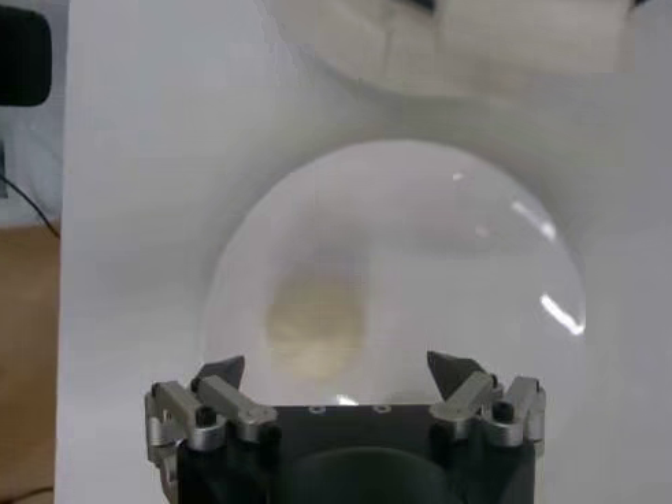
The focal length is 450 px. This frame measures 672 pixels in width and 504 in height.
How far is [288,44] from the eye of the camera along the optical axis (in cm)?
36.8

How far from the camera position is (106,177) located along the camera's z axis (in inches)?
13.75

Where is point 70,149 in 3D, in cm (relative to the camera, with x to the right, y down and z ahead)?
(-20.9, -8.0, 34.6)

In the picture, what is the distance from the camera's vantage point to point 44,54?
77.6 centimetres

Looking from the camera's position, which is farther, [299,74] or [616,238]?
[616,238]

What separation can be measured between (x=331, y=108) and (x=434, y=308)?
7.36 inches

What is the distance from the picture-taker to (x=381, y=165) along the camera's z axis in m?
0.36

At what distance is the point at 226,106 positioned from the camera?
0.36 meters

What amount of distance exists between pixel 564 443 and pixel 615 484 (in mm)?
68

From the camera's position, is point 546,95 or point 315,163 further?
point 546,95

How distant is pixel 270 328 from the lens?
0.36 metres

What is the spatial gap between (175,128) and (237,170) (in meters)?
0.06

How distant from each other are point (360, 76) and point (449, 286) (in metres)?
0.19

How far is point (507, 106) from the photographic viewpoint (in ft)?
1.29

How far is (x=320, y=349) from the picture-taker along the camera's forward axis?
1.210 ft

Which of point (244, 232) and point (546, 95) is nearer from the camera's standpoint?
point (244, 232)

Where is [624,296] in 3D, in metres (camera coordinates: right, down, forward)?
(0.260, 0.040, 0.413)

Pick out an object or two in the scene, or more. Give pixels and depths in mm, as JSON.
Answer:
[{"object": "plate", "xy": [452, 245], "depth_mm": 383}, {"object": "baozi", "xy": [315, 318], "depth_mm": 367}]
